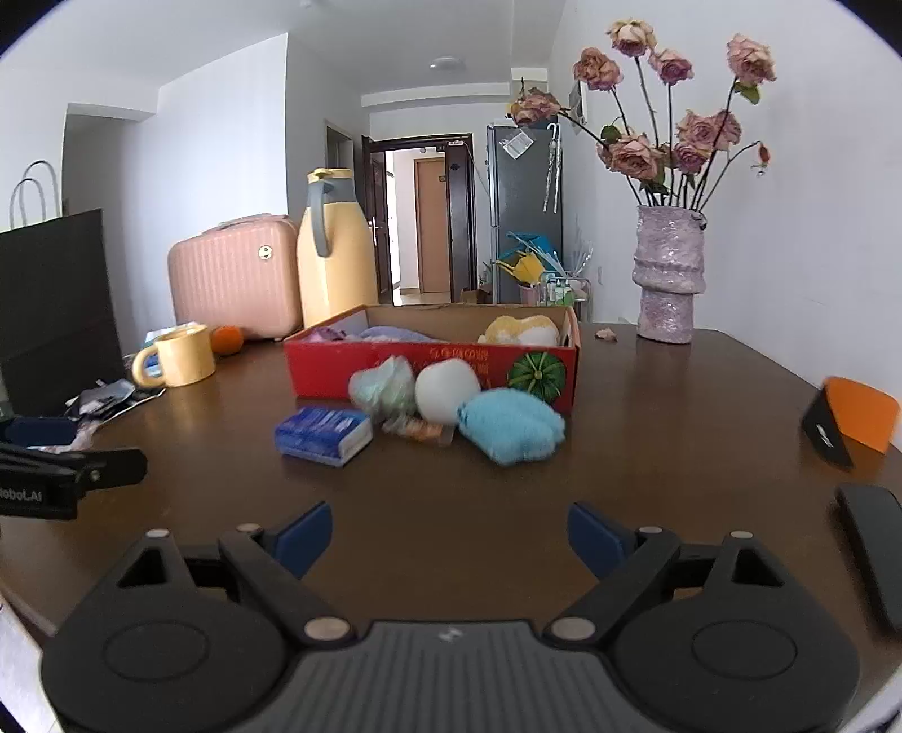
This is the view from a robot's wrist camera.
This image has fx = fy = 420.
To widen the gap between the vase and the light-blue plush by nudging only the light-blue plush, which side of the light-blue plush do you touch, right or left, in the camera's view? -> Right.
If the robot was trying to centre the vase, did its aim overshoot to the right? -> No.
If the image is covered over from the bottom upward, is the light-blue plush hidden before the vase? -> Yes.
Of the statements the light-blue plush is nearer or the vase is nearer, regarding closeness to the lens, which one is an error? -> The vase is nearer.
